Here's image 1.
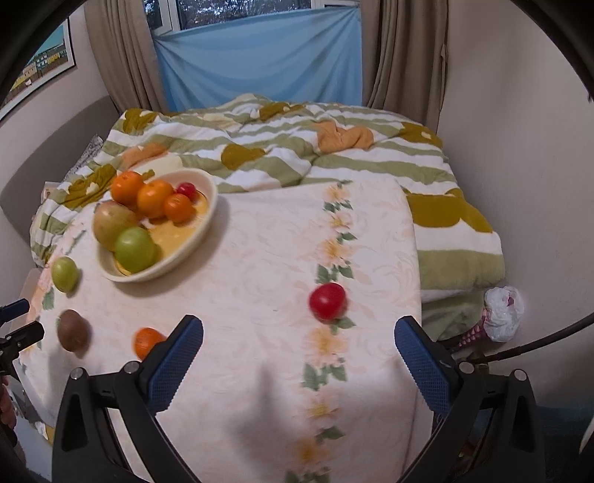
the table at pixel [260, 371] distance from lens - 17.4 cm.
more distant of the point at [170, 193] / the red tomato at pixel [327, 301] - The point at [170, 193].
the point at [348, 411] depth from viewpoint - 14.9 cm.
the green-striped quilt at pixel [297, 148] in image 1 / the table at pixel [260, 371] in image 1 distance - 62.4 cm.
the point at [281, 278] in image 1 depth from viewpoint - 22.7 cm.
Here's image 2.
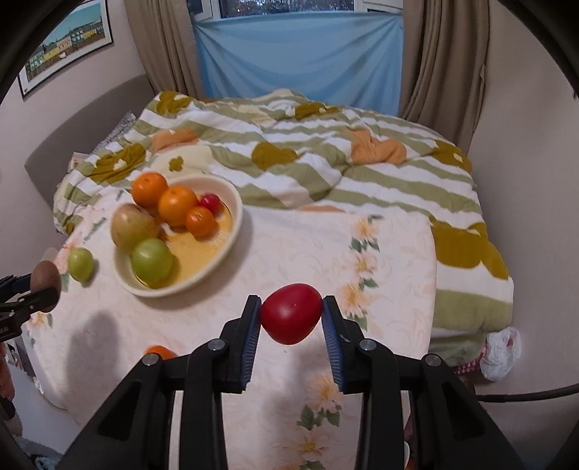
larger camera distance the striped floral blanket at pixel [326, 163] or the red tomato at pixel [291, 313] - The striped floral blanket.
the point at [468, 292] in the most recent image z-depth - 30.6 cm.
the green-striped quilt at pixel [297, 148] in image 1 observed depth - 63.8 cm.
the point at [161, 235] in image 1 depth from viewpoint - 26.7 cm.
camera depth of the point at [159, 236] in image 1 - 26.6 cm.
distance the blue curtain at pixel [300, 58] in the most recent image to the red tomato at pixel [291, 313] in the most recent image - 146.7 cm.
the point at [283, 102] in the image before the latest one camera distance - 100.6 cm.
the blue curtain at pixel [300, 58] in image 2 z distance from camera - 98.0 cm.
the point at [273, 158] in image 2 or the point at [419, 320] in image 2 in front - The point at [419, 320] in image 2.
